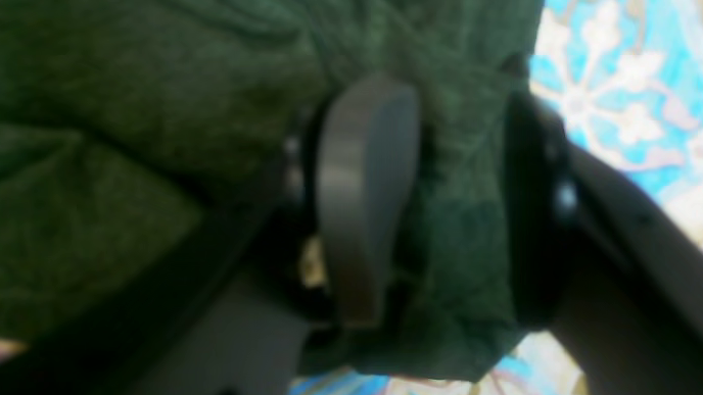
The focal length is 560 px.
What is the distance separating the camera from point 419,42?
0.471ft

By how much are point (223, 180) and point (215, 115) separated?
17 mm

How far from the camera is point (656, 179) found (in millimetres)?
175

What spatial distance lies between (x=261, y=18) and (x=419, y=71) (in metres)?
0.042

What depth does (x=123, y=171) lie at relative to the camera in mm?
148

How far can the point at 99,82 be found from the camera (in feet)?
0.472

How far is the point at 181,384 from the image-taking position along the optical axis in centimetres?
6.8

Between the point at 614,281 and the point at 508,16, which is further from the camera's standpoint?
the point at 508,16

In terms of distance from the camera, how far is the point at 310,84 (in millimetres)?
146

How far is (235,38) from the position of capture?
0.144 m

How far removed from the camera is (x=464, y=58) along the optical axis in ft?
0.470

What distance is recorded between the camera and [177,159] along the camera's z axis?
0.148m

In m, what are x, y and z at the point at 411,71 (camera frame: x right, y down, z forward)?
(0.016, -0.033, 0.144)

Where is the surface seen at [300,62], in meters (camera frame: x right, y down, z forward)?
(-0.012, -0.035, 0.145)

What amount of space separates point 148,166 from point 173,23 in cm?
3.6

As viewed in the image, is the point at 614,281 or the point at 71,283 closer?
the point at 614,281

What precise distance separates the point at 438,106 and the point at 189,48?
0.064 m

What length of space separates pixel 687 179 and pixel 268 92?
0.457 feet

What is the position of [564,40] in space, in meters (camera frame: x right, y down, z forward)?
(0.068, -0.050, 0.167)

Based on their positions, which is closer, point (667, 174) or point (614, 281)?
point (614, 281)
